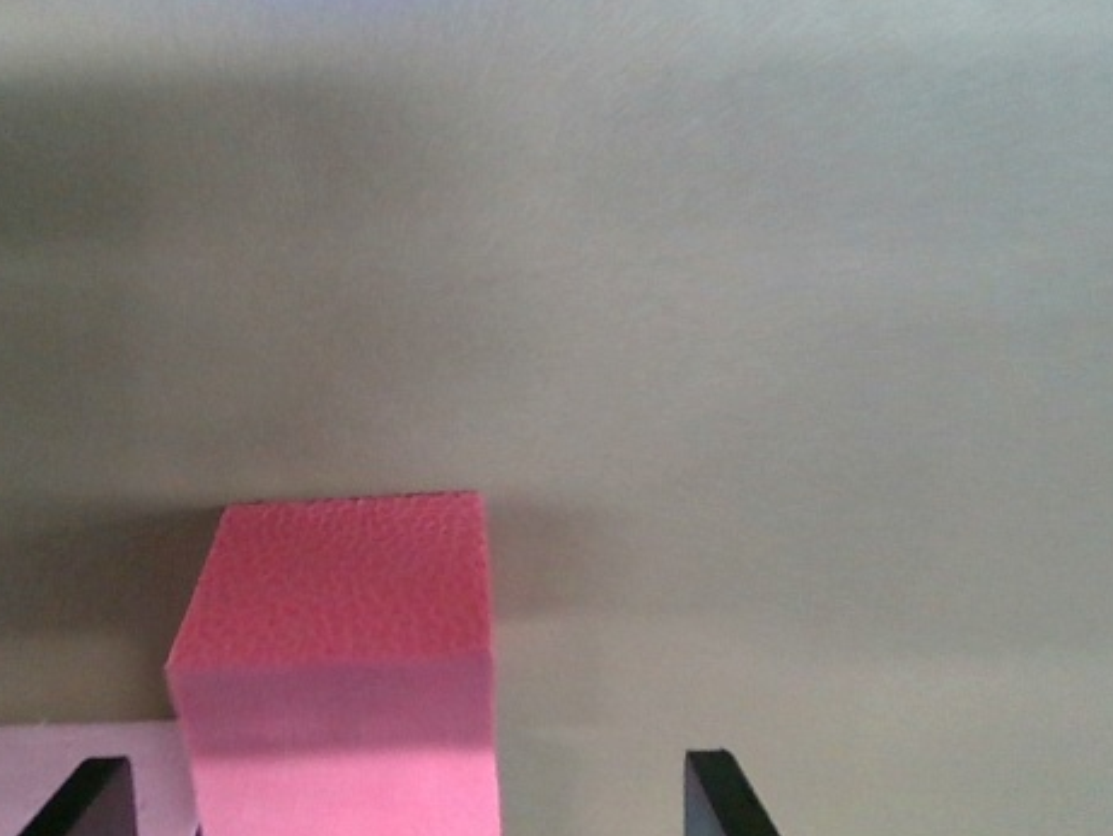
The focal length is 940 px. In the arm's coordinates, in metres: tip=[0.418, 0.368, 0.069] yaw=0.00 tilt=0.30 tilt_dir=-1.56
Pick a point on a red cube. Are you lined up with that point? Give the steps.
Red cube: pixel (344, 718)
Spot straight below the gripper: (414, 732)
Gap right in the image ≈ -0.013 m
Gap up in the image ≈ 0.004 m
Image right, in the arm's axes = (cos(yaw), sin(yaw)) = (cos(0.00), sin(0.00)) = (1.000, 0.000)
Image up, in the arm's axes = (-sin(yaw), cos(yaw)) = (0.000, 1.000)
Move = gap right × image right + gap up × image up = -0.013 × (1.000, 0.000) + 0.004 × (0.000, 1.000) = (-0.013, 0.004) m
New position = tip + move = (0.418, 0.368) + (-0.013, 0.004) = (0.405, 0.372) m
Distance to move = √((-0.013)² + 0.004²) = 0.014 m
Lined up (within 0.02 m)? 0.014 < 0.02, so yes
